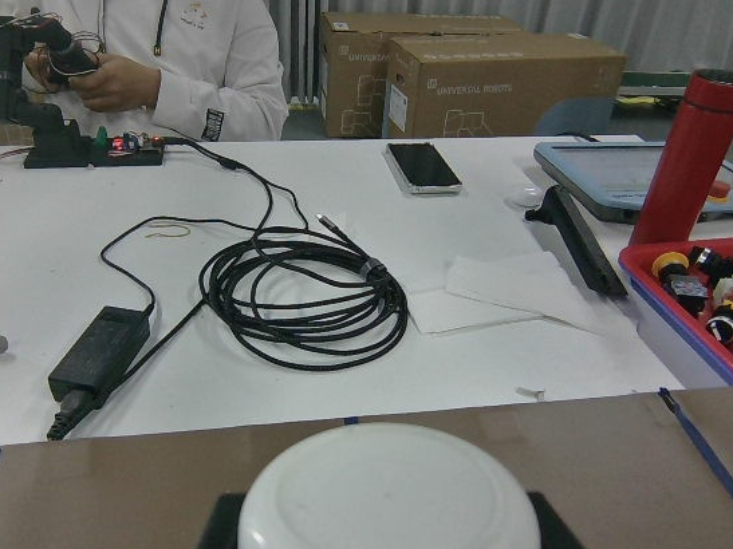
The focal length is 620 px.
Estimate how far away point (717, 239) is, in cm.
74.7
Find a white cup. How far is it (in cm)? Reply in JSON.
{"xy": [373, 520], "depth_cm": 12.1}
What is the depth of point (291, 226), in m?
0.81
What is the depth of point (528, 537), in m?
0.12
